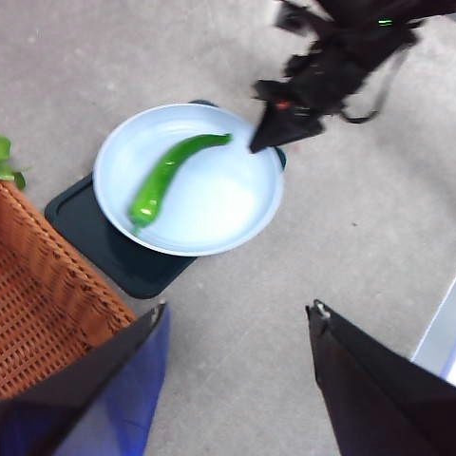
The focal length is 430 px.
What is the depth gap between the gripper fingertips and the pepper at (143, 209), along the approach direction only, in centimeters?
around 32.0 centimeters
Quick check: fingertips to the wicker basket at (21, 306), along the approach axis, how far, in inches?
around 9.5 inches
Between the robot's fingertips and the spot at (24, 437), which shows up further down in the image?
the spot at (24, 437)
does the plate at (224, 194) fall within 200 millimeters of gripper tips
no
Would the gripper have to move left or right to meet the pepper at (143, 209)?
left
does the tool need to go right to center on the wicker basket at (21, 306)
no
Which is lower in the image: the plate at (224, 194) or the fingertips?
the fingertips
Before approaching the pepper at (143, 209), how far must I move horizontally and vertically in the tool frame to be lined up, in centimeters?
left 10.3 centimeters, then down 6.9 centimeters
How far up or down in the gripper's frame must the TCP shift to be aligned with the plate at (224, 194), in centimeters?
down 7.0 centimeters
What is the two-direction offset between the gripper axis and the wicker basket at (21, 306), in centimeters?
left 20.6 centimeters, then down 13.9 centimeters
